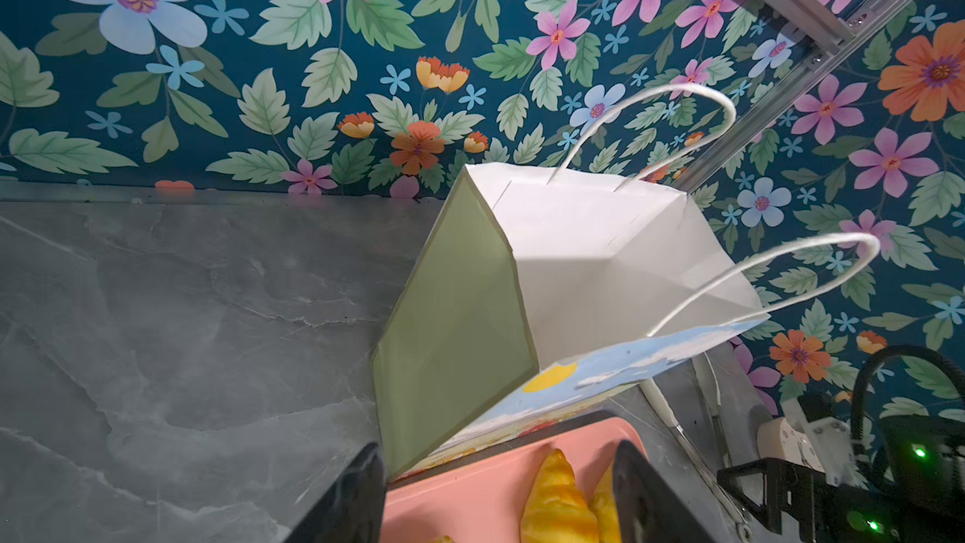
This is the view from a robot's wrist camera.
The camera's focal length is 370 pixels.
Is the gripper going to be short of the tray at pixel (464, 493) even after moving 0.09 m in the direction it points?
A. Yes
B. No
A
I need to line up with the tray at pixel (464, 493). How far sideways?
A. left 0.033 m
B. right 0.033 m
A
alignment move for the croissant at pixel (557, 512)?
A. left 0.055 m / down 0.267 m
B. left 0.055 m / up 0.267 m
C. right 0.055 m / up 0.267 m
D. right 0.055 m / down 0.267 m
D
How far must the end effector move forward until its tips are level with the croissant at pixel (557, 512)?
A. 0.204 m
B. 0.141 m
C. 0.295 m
B
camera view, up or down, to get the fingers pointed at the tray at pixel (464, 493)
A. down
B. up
A
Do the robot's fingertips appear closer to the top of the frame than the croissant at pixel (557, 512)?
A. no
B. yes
B
